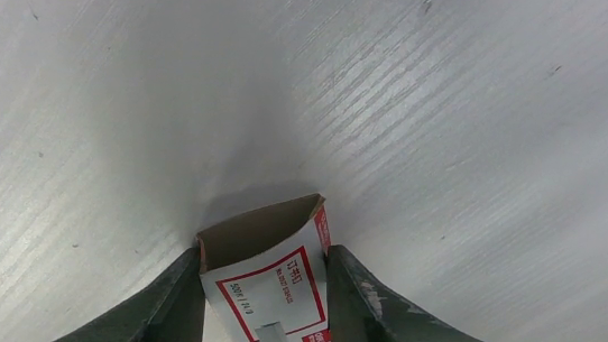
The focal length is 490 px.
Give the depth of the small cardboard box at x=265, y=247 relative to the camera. 141 mm.
